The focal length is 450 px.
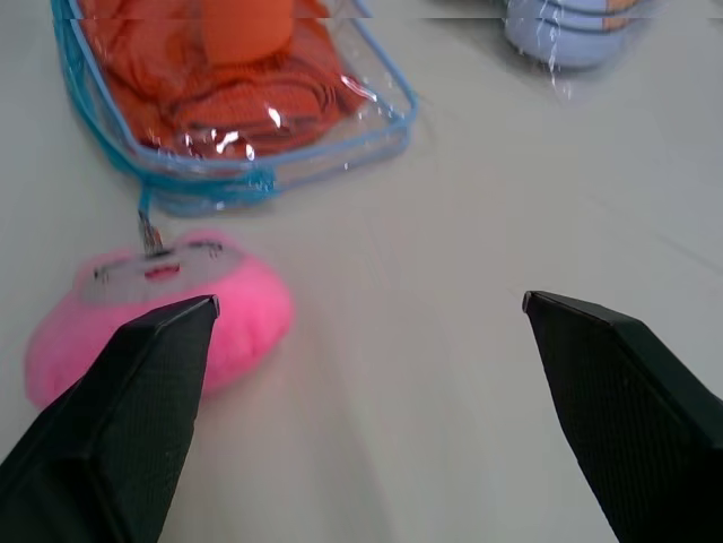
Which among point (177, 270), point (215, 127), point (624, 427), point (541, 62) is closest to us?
point (624, 427)

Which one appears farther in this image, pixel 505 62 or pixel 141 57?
pixel 505 62

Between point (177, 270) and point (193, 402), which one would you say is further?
point (177, 270)

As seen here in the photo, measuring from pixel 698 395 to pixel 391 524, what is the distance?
0.454ft

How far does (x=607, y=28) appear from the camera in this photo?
0.381 metres

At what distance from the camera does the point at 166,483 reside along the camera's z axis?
0.073 m

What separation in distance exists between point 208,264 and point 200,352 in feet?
0.276

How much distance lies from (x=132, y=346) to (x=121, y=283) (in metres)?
0.105

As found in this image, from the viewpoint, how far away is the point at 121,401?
0.200 feet

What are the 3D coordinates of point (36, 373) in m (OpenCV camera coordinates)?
(-0.106, 0.034, 0.148)

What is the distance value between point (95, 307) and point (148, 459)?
0.354 ft

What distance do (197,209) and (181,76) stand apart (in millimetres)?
88

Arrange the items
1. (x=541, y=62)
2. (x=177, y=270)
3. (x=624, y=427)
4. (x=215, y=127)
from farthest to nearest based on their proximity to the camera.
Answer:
(x=541, y=62)
(x=215, y=127)
(x=177, y=270)
(x=624, y=427)

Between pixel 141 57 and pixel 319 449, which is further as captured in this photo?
pixel 141 57

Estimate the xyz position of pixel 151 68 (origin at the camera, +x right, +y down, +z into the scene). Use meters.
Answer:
(-0.124, -0.125, 0.271)

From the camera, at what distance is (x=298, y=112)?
279mm

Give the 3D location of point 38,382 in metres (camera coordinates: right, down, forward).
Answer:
(-0.105, 0.037, 0.147)

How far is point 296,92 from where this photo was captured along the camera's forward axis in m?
0.282

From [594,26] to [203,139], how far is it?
339 millimetres

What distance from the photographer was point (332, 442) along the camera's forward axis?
0.188 metres

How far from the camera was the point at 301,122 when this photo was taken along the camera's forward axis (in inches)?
10.97

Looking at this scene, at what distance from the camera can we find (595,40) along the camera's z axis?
0.379m

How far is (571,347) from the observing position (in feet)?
0.274
